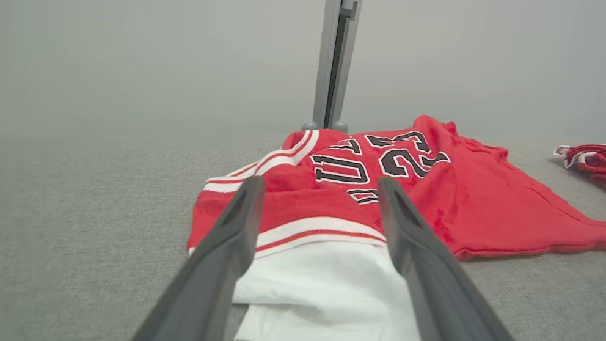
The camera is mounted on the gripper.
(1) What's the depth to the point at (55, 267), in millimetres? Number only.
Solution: 209
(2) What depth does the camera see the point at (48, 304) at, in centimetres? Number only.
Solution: 18.8
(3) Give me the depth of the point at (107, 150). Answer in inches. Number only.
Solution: 13.5
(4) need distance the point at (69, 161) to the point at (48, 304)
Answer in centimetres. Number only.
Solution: 18.1
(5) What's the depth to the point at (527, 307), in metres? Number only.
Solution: 0.197
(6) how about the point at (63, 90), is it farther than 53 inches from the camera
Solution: No.
